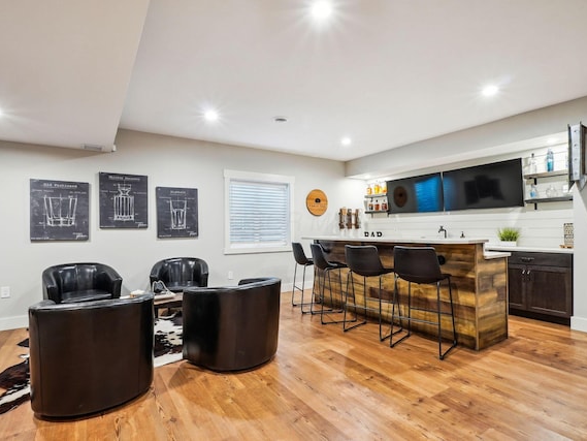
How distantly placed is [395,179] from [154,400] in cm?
563

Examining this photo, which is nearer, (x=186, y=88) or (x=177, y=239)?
(x=186, y=88)

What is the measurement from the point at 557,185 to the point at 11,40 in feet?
18.7

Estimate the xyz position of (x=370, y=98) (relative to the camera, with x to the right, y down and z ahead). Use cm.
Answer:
(84, -132, 368)

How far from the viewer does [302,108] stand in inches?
156

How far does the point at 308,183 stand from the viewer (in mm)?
6471

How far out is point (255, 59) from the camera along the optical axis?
2.80 meters

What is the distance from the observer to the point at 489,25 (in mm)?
2358

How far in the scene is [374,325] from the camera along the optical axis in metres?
3.99

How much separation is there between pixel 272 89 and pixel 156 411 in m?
2.90

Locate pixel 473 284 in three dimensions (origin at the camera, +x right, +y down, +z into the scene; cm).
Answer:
(168, 60, 316)

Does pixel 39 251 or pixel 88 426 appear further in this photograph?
pixel 39 251

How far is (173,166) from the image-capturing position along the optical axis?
5043mm

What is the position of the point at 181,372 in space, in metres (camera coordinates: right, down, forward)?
(-0.92, 1.24, 2.77)

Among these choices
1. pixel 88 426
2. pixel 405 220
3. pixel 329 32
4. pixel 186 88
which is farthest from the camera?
pixel 405 220

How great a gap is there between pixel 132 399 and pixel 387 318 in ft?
9.19

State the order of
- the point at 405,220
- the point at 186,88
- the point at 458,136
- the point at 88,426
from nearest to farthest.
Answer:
the point at 88,426 → the point at 186,88 → the point at 458,136 → the point at 405,220

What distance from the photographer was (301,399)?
232 cm

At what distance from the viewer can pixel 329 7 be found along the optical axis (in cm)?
216

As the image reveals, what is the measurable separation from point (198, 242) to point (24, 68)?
10.6ft

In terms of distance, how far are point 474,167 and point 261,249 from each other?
363cm

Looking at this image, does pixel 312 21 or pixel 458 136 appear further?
pixel 458 136

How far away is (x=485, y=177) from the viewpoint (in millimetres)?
5103
